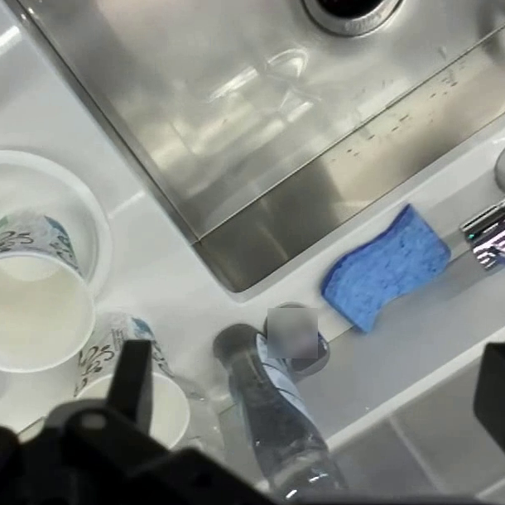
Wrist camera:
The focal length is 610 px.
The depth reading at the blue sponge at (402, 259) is 54.2cm.
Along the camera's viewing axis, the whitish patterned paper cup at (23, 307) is 43.8cm out.
